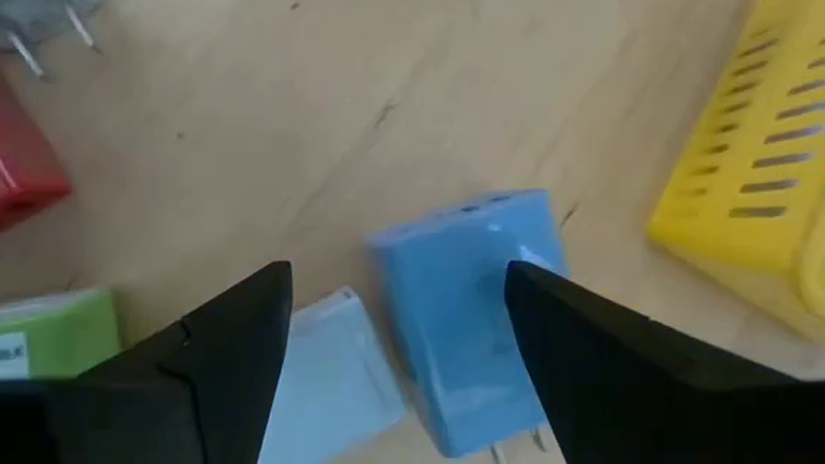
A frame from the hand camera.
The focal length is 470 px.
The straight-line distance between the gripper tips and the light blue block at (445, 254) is 1 cm.
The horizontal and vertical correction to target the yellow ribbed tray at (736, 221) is 9 cm to the right and 1 cm up.
